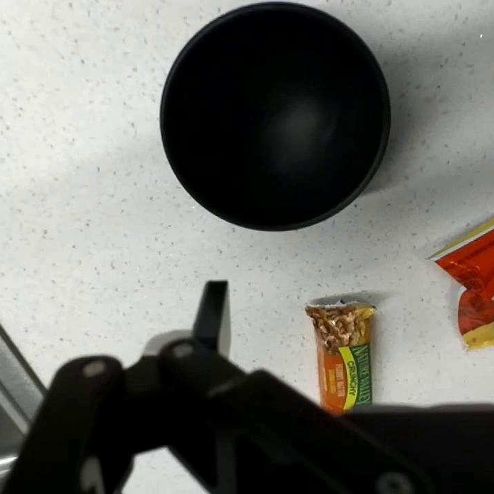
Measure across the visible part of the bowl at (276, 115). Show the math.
True span ≈ 12.0 cm
Opposite edges: (160, 116), (390, 116)
Span in the image = 390 − 160 = 230 px
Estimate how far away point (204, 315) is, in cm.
13.3
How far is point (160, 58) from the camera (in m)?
0.31
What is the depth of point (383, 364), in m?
0.42
